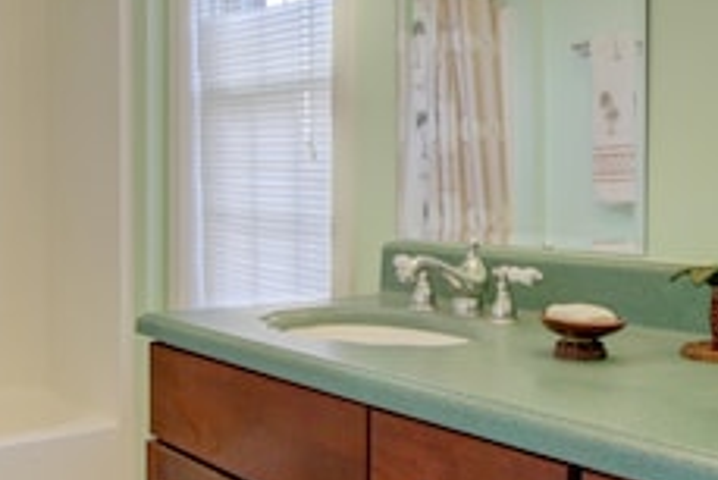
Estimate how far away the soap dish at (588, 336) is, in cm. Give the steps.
Opposite edges: (543, 325), (624, 325)
Real span ≈ 10.2 cm
Span in the image = 624 − 543 = 81 px
Focal length ≈ 900 px
Depth = focal length × real span ÷ span in the image = 900 × 10.2 ÷ 81 = 113.3 cm
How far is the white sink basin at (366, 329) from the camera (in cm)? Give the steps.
Opposite edges: (265, 317), (465, 344)
Real span ≈ 34.8 cm
Span in the image = √((465 − 265)² + (344 − 317)²) = 202 px
Depth = focal length × real span ÷ span in the image = 900 × 34.8 ÷ 202 = 155.0 cm
